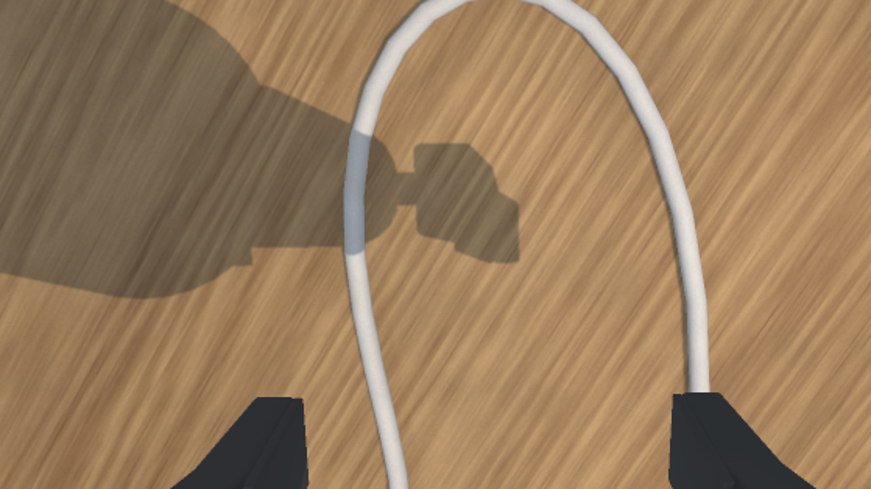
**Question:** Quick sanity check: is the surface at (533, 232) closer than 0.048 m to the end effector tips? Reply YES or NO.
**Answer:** NO

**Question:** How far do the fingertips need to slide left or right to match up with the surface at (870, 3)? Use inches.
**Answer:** right 5.0 in

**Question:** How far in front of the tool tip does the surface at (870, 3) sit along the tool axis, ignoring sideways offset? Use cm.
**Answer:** 10.3 cm

